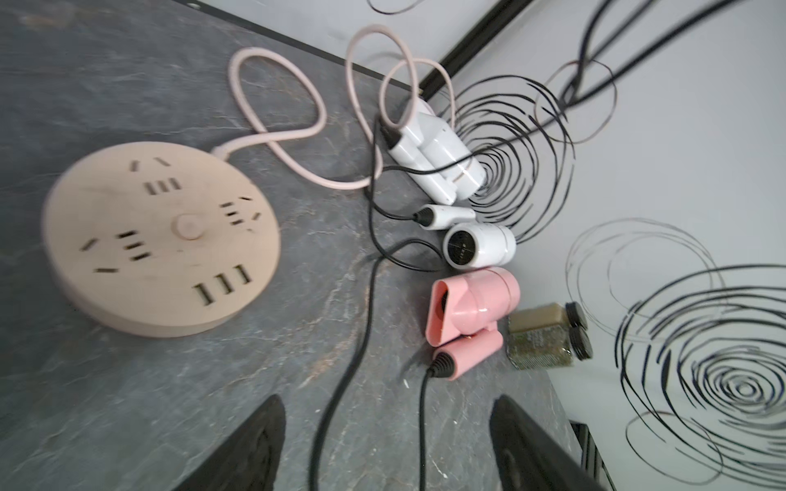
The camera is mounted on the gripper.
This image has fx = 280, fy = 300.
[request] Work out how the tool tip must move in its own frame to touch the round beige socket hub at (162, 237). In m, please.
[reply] 0.126 meters left, 0.024 meters up, 0.076 meters forward.
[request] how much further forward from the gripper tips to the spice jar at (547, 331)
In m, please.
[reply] 0.250 meters.
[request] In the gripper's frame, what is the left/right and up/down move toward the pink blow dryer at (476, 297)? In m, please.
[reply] 0.096 meters right, 0.096 meters down.
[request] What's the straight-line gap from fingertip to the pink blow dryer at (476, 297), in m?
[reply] 0.232 meters.
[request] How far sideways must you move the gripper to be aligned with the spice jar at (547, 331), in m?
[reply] 0.234 meters right.
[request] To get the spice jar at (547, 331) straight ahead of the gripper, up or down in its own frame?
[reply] Down.
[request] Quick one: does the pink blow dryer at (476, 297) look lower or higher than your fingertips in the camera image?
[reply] Higher.
